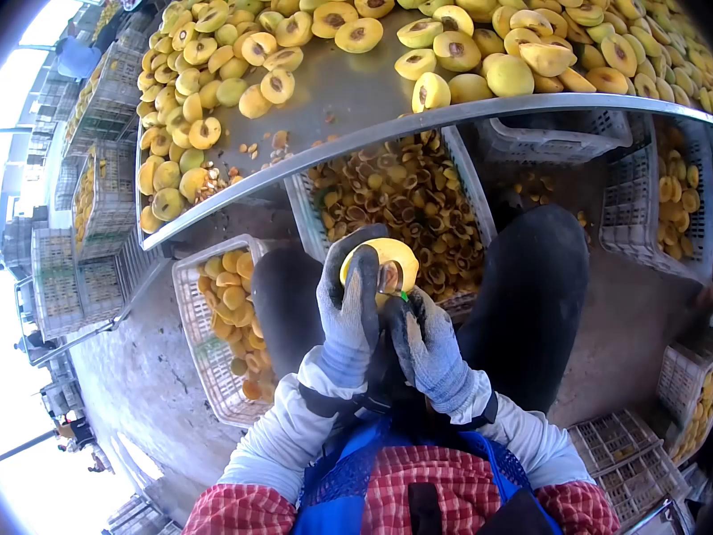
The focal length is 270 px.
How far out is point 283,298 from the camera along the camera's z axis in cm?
40.2

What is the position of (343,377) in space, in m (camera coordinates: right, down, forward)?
(-0.013, 0.106, 0.251)

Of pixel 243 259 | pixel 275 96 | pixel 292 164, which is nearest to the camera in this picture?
pixel 292 164

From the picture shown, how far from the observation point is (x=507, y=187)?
2.080 feet

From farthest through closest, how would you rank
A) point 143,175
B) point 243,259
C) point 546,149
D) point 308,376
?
point 243,259 > point 546,149 > point 143,175 > point 308,376

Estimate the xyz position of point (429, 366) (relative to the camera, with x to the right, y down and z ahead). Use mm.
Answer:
(67, 91, 233)

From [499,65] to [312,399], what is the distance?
1.480ft

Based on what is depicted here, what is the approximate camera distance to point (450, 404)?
0.24 metres

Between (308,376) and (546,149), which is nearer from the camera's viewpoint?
(308,376)

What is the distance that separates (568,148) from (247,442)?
0.81 metres

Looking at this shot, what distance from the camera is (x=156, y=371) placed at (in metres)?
1.27

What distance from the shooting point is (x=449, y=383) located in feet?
0.77

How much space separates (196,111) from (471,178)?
53.9cm

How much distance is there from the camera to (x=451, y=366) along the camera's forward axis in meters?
0.24

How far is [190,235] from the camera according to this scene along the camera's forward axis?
1002 mm

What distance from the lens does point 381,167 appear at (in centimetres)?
52.5

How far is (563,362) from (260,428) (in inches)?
15.18

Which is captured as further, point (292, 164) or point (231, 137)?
point (231, 137)

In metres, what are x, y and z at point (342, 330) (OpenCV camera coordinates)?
(-0.012, 0.055, 0.236)

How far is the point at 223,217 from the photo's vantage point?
3.100 feet

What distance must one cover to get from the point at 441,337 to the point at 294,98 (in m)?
0.43

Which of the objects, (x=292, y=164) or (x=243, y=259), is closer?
(x=292, y=164)

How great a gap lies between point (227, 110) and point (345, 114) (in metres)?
0.27
